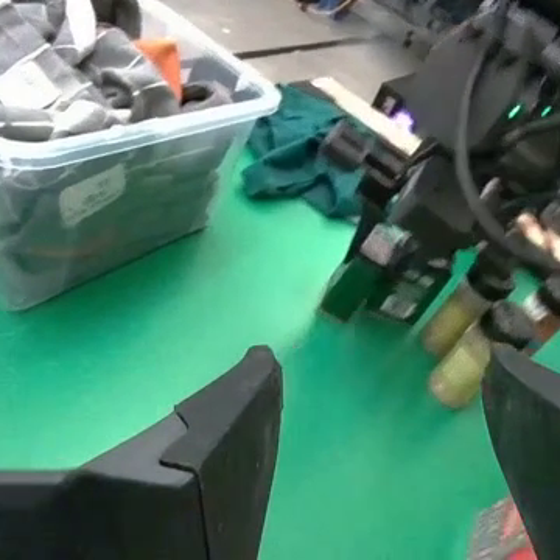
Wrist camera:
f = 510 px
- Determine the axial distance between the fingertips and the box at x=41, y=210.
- 20.8 cm
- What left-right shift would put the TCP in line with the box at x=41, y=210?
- 19.1 cm to the left
